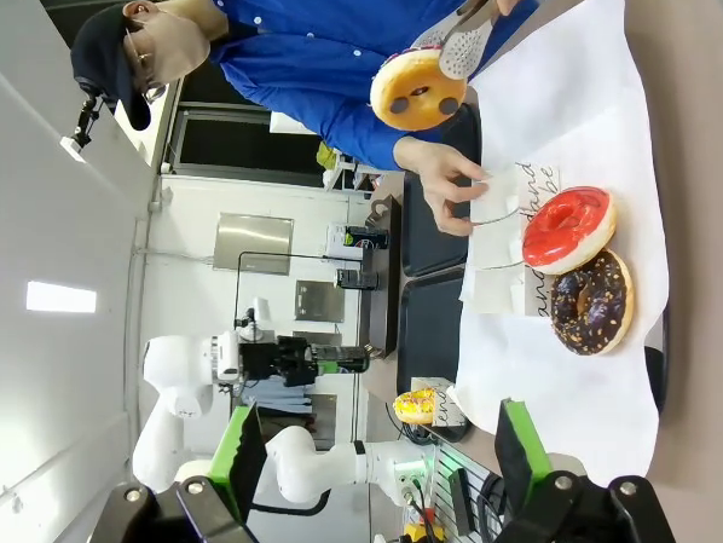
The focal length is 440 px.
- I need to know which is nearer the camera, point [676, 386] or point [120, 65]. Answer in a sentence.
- It looks like point [676, 386] is nearer.
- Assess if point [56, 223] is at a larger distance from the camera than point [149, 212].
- No.
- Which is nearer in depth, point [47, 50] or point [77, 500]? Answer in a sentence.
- Point [47, 50] is nearer the lens.
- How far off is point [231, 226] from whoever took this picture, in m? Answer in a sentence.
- Point [231, 226] sits about 4.69 meters away.
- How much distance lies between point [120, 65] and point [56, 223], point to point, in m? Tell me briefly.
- Around 3.10 meters.
